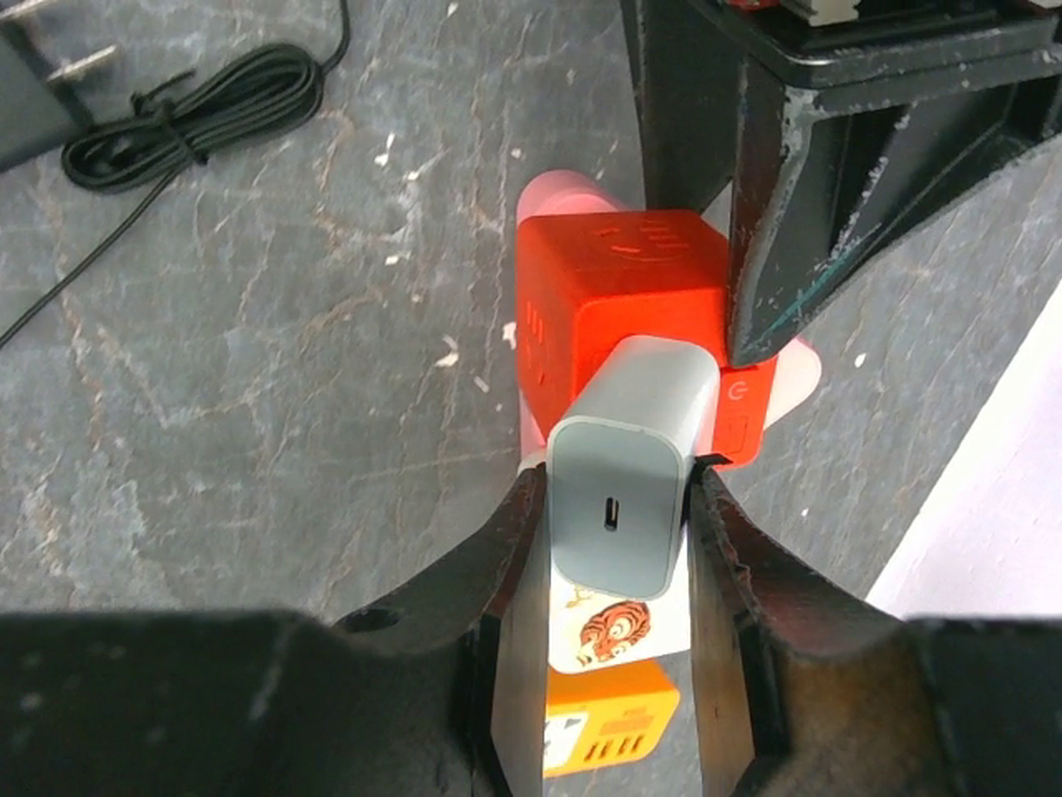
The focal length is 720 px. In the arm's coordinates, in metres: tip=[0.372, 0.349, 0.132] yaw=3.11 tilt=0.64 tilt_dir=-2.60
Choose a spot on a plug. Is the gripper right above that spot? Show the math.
Plug: pixel (5, 107)
Where the gripper would land: (550, 407)
Error right in the image: about -0.088 m
Error up in the image: about 0.067 m
Image right, in the arm's axes = (cos(yaw), sin(yaw)) = (cos(3.11), sin(3.11)) = (-1.000, 0.032)
Image up, in the arm's axes = (-sin(yaw), cos(yaw)) = (-0.032, -1.000)
Move = error right * image right + error up * image up = -0.088 * (-1.000, 0.032) + 0.067 * (-0.032, -1.000) = (0.086, -0.070) m
Goal = tip + move = (0.372, 0.349) + (0.086, -0.070) = (0.458, 0.279) m
Distance to move = sqrt(0.086^2 + (-0.070)^2) = 0.111 m
Lined up (within 0.02 m)? 0.111 >= 0.02, so no
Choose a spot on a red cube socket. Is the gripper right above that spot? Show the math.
Red cube socket: pixel (621, 273)
Where the gripper would land: (550, 407)
Error right in the image: about 0.023 m
Error up in the image: about 0.029 m
Image right, in the arm's axes = (cos(yaw), sin(yaw)) = (cos(3.11), sin(3.11)) = (-1.000, 0.032)
Image up, in the arm's axes = (-sin(yaw), cos(yaw)) = (-0.032, -1.000)
Move = error right * image right + error up * image up = 0.023 * (-1.000, 0.032) + 0.029 * (-0.032, -1.000) = (-0.024, -0.028) m
Goal = tip + move = (0.372, 0.349) + (-0.024, -0.028) = (0.348, 0.321) m
Distance to move = sqrt((-0.024)^2 + (-0.028)^2) = 0.037 m
Lined up (within 0.02 m)? 0.037 >= 0.02, so no
